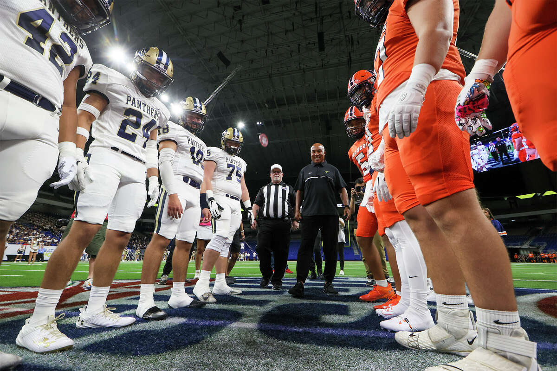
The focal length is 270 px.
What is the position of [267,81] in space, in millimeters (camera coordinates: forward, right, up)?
(14102, -579, 5511)

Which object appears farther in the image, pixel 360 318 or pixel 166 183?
pixel 166 183

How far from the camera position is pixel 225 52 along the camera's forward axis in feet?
39.0

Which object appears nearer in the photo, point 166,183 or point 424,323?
point 424,323

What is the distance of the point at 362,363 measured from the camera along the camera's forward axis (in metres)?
1.19

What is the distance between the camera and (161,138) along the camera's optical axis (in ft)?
9.23

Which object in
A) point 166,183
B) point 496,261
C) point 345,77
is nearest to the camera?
point 496,261

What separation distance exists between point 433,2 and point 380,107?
0.53m

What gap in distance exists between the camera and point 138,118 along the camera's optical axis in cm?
225

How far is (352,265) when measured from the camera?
14.7 meters

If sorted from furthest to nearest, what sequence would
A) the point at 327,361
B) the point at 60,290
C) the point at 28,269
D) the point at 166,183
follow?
the point at 28,269
the point at 166,183
the point at 60,290
the point at 327,361

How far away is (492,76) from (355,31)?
11.6 meters

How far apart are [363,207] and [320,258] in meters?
3.70

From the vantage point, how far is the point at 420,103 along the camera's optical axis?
1.09 meters

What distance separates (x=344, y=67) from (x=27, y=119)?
1367cm

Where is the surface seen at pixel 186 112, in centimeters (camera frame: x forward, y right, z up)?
(327, -113, 90)

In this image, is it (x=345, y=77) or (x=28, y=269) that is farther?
(x=345, y=77)

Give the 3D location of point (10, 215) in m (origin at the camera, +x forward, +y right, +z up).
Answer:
(1.13, -1.14, -0.13)

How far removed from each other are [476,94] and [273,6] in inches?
434

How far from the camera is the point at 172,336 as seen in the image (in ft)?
5.26

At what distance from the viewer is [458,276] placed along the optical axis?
134 centimetres

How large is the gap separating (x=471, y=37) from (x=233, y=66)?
10.2 m

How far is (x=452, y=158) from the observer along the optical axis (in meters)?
1.12
